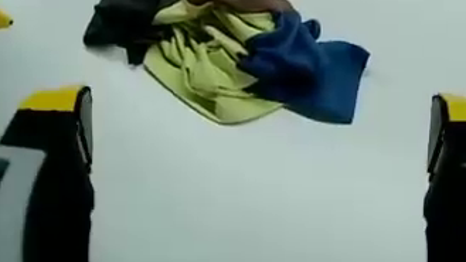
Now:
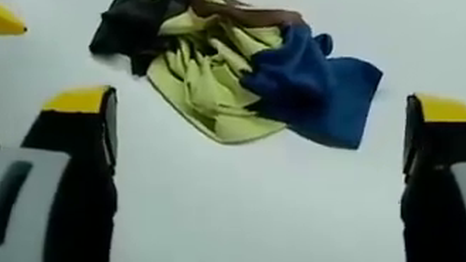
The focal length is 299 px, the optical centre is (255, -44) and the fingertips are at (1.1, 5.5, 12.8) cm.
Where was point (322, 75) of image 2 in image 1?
[313, 57]
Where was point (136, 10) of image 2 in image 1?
[129, 2]
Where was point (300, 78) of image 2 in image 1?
[296, 59]
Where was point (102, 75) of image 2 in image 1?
[98, 66]
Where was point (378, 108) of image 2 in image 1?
[367, 85]
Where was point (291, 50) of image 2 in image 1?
[283, 33]
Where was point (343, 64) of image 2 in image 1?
[332, 46]
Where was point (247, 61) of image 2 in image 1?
[242, 45]
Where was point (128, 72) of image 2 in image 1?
[124, 62]
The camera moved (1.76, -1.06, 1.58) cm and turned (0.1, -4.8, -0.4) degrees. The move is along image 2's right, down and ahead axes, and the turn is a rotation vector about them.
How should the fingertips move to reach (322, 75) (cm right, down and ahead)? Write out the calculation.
Same point in image 1: (313, 57)
Lens distortion: too large to triangulate
Depth ≈ 24.0 cm
Right of the camera ≈ 5.8 cm
Down from the camera ≈ 10.4 cm
Offset = (right, down, depth) - fingertips = (5.8, 10.4, 24.0) - (1.1, 5.5, 12.8) = (4.7, 4.9, 11.2) cm
Between the fingers? no
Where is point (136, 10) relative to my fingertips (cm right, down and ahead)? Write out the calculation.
Same point in image 1: (129, 2)
Lens distortion: significant, but it mostly cancels in the depth
With the camera's turn undone = (129, 2) rotated by (-0.1, 4.8, 0.4) degrees = (157, 0)
Shift in x = 157 - 136 = 21 px
Pixels from centre = 157 - 255 = -98 px
Depth = (focal length × move right - pixels from centre × move ahead) / shift = (299 × 1.76 - (-98) × 1.58) / 21 = (526.24 - (-154.84)) / 21 = 681.08 / 21 = 32.4 cm
Right of the camera ≈ -13.8 cm
Down from the camera ≈ 6.3 cm
Offset = (right, down, depth) - fingertips = (-13.8, 6.3, 32.4) - (1.1, 5.5, 12.8) = (-14.9, 0.8, 19.6) cm
Between the fingers? no
